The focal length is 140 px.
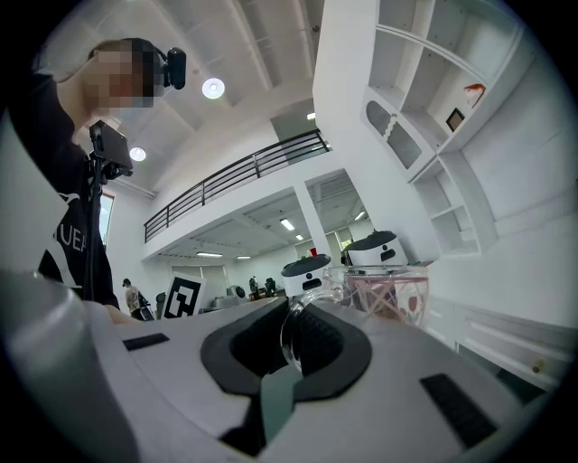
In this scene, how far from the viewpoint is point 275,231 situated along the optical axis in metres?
4.925

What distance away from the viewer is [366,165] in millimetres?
1512

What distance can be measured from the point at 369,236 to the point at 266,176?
2090mm

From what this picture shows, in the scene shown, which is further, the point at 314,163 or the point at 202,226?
the point at 202,226

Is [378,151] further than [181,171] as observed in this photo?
No

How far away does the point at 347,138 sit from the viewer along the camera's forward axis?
5.445ft

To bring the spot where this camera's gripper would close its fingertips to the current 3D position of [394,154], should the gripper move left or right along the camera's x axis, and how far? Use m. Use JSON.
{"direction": "right", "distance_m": 0.689}

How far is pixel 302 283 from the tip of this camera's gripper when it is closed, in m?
1.157

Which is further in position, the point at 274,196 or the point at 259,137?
the point at 259,137

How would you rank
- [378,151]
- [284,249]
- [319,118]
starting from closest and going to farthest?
1. [378,151]
2. [319,118]
3. [284,249]

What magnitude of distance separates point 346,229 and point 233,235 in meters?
5.112

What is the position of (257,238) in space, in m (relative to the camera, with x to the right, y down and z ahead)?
(-1.245, 0.266, 5.001)

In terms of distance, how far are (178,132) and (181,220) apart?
3.087m

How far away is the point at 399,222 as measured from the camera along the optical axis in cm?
126.0

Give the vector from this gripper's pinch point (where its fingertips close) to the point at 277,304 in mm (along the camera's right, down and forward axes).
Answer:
(-3, 0, -15)

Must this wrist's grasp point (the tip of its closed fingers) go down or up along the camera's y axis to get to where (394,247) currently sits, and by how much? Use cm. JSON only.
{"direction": "down", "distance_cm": 10.6}

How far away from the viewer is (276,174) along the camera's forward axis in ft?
8.114

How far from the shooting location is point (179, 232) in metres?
2.845

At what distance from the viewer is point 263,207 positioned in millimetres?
3231

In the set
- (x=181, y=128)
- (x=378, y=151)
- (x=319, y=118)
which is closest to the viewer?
(x=378, y=151)

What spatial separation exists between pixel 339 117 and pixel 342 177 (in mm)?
1437

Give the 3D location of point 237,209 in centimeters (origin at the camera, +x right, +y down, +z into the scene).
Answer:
(-106.2, -42.8, 255.5)

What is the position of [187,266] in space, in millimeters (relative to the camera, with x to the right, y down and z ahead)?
(-4415, 1495, 4898)

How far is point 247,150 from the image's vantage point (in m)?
3.029

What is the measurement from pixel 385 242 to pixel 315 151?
92.79 inches

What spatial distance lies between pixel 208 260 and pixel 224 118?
5.684m

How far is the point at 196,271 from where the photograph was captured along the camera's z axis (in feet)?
17.769
